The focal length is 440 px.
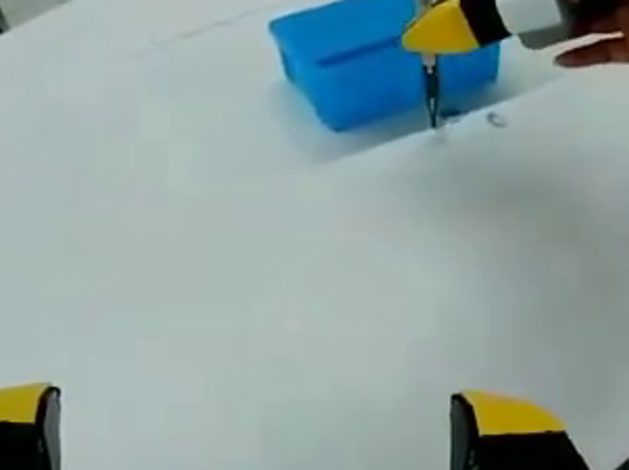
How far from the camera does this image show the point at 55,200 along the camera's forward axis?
12.15 inches

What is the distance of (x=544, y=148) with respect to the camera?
0.265 metres

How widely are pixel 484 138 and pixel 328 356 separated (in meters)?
0.181

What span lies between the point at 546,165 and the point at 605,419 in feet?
0.536

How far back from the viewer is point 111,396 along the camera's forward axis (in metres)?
0.197

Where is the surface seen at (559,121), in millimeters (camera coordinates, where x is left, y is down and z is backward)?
(-182, -76, -280)

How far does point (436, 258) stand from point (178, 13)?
0.536 metres

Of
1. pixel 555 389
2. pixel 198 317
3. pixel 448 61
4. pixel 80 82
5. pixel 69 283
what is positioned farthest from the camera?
pixel 80 82

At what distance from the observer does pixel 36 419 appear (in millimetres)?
82

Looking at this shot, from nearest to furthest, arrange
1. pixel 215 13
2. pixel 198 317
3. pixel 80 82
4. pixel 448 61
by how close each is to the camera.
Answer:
pixel 198 317 < pixel 448 61 < pixel 80 82 < pixel 215 13

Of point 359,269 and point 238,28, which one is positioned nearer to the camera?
point 359,269

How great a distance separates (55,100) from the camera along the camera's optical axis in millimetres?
437

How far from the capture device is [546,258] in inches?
8.37

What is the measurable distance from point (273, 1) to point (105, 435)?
52.9cm

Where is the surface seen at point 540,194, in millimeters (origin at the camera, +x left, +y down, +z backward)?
(-138, -21, -242)

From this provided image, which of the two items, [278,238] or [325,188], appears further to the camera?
[325,188]

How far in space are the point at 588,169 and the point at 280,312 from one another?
21.4 centimetres

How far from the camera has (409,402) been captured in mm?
180

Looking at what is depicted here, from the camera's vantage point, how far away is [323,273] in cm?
23.1

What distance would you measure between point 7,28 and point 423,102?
282.6 centimetres

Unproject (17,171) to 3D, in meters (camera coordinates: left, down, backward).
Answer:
(0.283, -0.055, -0.349)

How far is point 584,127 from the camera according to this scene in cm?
27.2

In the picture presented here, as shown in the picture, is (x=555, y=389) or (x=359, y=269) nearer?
(x=555, y=389)
